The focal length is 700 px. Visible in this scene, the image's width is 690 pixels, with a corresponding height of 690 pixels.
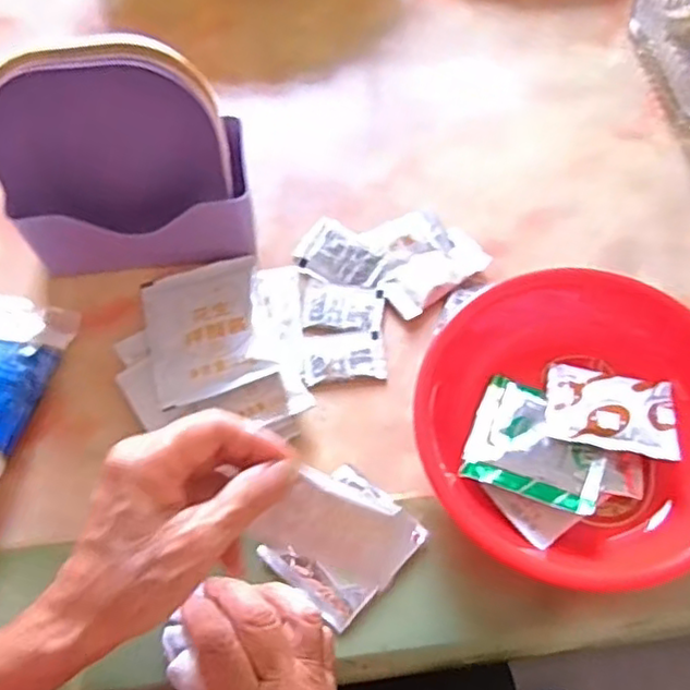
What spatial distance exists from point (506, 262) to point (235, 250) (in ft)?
0.596

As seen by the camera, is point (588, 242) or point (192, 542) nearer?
point (192, 542)

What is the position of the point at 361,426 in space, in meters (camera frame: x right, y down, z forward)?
(0.010, 0.053, 0.440)

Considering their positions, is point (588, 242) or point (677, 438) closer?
point (677, 438)

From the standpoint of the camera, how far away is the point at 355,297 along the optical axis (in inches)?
18.79

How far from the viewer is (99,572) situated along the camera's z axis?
268 mm

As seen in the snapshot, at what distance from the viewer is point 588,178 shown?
532 millimetres

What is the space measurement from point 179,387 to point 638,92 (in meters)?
0.406

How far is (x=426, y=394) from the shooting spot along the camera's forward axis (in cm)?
41.5

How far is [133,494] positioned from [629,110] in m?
0.468

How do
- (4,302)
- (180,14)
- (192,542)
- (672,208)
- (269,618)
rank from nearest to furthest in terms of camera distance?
1. (192,542)
2. (269,618)
3. (4,302)
4. (672,208)
5. (180,14)

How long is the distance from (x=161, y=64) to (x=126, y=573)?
0.283 m

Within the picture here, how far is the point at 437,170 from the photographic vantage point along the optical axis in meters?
0.529

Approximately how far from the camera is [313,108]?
0.550 m

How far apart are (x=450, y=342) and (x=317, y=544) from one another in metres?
0.162

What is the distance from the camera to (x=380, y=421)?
1.454ft

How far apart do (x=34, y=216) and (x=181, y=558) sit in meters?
0.258

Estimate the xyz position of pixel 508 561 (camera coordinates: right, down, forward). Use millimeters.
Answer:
(91, 121, 376)

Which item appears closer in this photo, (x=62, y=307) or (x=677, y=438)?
(x=677, y=438)

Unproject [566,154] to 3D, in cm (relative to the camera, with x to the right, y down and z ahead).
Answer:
(16.0, -13.3, 54.3)

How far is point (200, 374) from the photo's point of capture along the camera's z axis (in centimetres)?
42.7

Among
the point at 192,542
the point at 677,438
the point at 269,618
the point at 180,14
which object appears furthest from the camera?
the point at 180,14

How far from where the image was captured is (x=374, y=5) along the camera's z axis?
2.008ft
